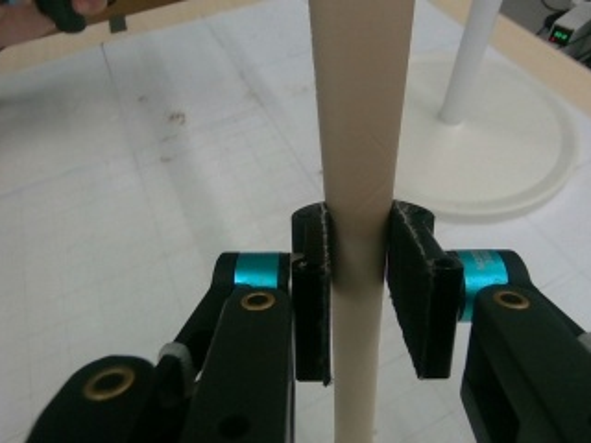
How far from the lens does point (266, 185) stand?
12.89 inches

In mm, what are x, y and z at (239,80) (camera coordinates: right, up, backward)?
(-58, 146, -418)

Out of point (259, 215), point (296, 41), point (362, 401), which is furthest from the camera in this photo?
point (296, 41)

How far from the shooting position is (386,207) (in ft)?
0.300

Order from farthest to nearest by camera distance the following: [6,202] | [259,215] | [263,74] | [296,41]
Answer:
1. [296,41]
2. [263,74]
3. [6,202]
4. [259,215]

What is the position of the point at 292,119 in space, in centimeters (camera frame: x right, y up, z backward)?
(-0.2, 9.5, -37.4)

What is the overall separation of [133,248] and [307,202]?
5.24 inches

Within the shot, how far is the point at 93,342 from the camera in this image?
0.260m

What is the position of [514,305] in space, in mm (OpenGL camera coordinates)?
(36, -14, -63)

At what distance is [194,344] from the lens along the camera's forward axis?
6.9 centimetres

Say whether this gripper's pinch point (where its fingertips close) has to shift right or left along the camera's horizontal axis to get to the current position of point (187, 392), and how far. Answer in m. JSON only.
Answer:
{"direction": "left", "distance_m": 0.032}

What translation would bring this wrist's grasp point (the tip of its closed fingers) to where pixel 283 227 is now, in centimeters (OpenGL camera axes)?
(-2.3, 0.2, -18.8)

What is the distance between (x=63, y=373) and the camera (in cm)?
25.0

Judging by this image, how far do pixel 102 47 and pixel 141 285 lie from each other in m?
0.341

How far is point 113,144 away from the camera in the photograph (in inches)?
14.71

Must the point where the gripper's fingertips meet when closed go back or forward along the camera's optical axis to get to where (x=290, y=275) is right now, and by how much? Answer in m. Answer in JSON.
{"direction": "back", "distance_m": 0.035}

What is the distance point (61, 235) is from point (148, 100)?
0.544 ft

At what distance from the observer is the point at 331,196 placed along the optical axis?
9.1 centimetres

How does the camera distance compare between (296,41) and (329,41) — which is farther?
(296,41)

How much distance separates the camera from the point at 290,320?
6.3cm

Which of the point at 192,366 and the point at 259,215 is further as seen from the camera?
the point at 259,215

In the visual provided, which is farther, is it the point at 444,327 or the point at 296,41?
the point at 296,41

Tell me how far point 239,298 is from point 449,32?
479mm

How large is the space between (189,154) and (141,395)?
0.325 metres

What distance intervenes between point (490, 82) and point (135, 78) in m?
0.360

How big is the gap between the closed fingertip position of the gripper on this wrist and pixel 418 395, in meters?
0.154

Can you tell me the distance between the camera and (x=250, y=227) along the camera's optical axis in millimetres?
303
